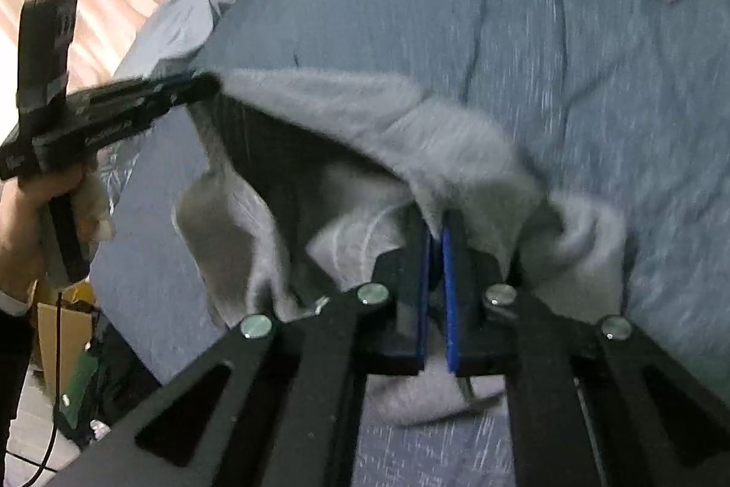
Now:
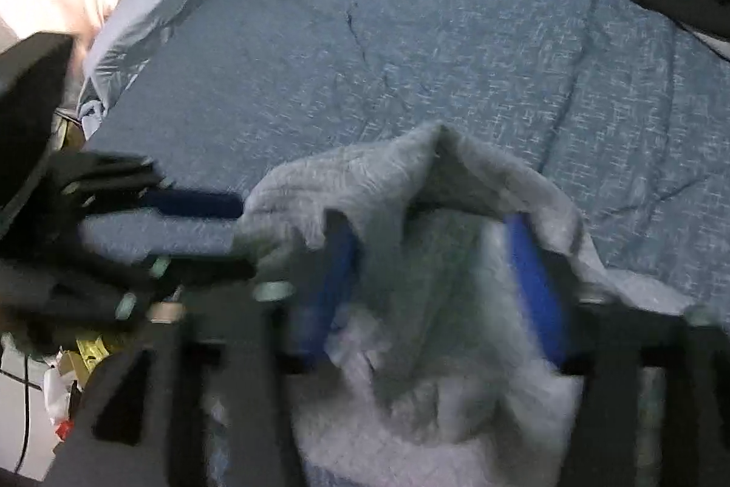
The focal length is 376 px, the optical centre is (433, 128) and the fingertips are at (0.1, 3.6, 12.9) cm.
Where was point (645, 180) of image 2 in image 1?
[551, 94]
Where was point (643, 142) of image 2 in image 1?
[544, 65]
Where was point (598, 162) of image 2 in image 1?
[508, 94]
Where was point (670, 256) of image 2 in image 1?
[593, 145]
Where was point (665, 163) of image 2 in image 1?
[567, 74]
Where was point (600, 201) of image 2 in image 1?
[517, 121]
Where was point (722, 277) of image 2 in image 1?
[652, 148]
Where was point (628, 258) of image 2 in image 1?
[554, 156]
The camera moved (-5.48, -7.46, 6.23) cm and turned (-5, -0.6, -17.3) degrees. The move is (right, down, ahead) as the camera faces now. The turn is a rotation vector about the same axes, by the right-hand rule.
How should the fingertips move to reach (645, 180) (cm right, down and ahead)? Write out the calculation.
Same point in image 1: (551, 94)
Lens distortion: too large to triangulate
Estimated depth ≈ 28.9 cm
Right of the camera ≈ 18.5 cm
Down from the camera ≈ 4.6 cm
From the fingertips = (right, down, depth) - fingertips = (18.5, 4.6, 28.9) - (0.1, 3.6, 12.9) = (18.4, 1.0, 16.0) cm
Is that point where the fingertips would close? no
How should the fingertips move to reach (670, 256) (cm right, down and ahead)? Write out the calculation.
Same point in image 1: (593, 145)
Lens distortion: too large to triangulate
Estimated depth ≈ 24.8 cm
Right of the camera ≈ 19.2 cm
Down from the camera ≈ 10.4 cm
From the fingertips = (right, down, depth) - fingertips = (19.2, 10.4, 24.8) - (0.1, 3.6, 12.9) = (19.1, 6.8, 11.9) cm
Is that point where the fingertips would close? no
